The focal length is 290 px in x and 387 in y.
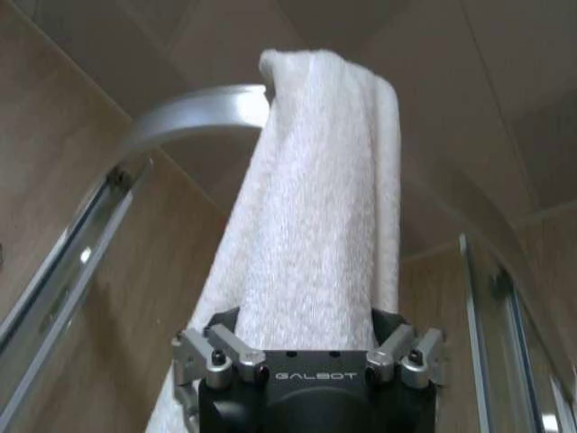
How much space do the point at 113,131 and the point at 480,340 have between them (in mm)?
1028

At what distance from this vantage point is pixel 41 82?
0.816 m

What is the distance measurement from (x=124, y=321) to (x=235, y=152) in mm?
498

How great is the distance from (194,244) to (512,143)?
0.964m

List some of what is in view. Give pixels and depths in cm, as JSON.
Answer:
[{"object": "curved chrome rail", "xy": [195, 113], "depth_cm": 41.1}]

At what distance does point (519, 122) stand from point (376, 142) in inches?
22.83

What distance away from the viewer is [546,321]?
50.6 centimetres

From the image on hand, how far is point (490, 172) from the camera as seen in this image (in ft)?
2.512

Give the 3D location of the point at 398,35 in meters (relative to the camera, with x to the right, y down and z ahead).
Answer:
(0.226, -0.296, 0.627)

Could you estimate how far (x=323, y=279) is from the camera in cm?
20.1

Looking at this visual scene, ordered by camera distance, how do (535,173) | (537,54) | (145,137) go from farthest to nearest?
(535,173), (537,54), (145,137)

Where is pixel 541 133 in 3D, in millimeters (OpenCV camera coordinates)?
(572, -149, 677)

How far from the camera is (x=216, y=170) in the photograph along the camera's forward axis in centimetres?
102.6

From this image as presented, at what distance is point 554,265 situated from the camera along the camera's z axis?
0.745 metres

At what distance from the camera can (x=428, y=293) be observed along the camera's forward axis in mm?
953

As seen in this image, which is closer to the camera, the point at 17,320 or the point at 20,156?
the point at 17,320

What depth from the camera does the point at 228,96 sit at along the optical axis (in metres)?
0.397

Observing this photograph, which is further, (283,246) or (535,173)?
(535,173)
